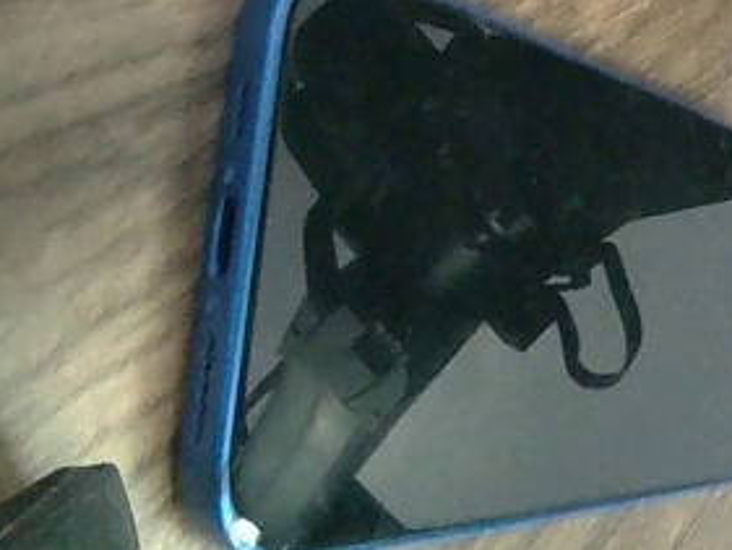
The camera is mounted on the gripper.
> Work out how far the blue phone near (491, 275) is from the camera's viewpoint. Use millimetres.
144 millimetres
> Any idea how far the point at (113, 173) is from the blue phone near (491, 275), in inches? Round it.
2 inches
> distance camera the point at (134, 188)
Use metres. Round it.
0.11 metres
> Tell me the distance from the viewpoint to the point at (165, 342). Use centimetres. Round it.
12 centimetres
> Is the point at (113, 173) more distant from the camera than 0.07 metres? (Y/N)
Y
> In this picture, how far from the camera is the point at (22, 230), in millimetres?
103 millimetres
